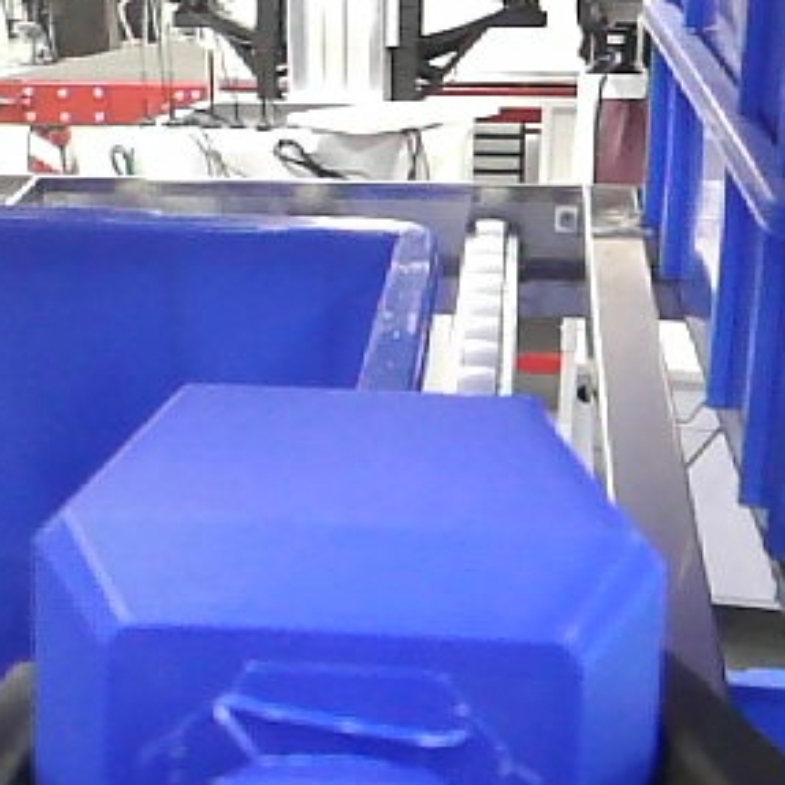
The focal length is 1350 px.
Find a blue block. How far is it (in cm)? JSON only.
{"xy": [348, 627], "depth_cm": 8.7}
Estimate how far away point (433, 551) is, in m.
0.10
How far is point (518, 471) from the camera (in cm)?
11.5
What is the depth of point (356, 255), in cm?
54.6
